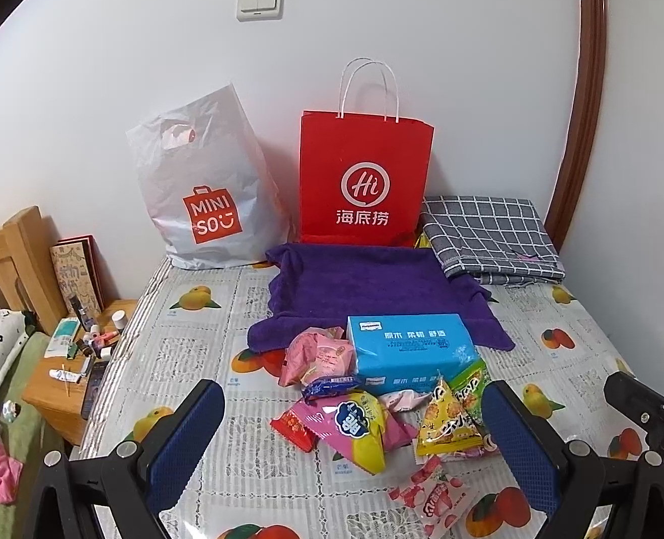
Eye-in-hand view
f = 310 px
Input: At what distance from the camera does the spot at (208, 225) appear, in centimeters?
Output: About 51.0 cm.
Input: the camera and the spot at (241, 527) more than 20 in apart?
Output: Nope.
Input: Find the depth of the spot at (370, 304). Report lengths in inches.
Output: About 19.4 in.
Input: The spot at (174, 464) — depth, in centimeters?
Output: About 6.6 cm.
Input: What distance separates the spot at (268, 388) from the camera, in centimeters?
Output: About 35.4 cm.
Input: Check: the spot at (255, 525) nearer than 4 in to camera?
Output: Nope.
